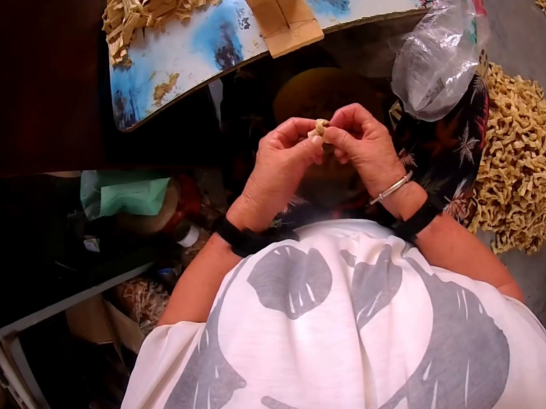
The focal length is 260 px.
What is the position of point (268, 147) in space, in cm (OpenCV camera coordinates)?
(-0.6, -6.9, 31.2)

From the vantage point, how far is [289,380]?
13.2 cm

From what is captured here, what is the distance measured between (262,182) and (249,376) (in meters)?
0.213

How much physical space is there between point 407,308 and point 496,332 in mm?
81

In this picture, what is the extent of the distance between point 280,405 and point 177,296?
8.83 inches

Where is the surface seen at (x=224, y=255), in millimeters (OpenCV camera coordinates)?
(-60, 61, 307)

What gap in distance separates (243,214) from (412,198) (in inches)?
7.95

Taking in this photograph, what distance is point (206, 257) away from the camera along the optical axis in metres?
0.309

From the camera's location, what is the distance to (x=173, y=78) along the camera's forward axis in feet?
1.124

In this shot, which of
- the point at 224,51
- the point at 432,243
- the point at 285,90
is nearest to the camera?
the point at 432,243

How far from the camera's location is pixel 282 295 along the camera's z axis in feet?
0.664

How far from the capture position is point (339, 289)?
198 millimetres

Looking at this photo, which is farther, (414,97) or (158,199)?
(158,199)

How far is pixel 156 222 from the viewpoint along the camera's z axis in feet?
2.519

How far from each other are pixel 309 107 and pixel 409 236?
514mm

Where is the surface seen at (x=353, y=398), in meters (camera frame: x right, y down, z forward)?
(0.043, 0.113, 0.114)

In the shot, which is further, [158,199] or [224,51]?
[158,199]

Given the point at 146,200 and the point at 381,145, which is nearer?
the point at 381,145

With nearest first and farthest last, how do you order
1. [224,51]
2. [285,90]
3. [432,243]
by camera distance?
[432,243] < [224,51] < [285,90]

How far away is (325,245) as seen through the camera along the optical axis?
0.846 ft

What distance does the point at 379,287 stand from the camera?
7.46 inches

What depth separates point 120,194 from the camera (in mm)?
616

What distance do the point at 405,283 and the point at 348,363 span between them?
0.095 meters
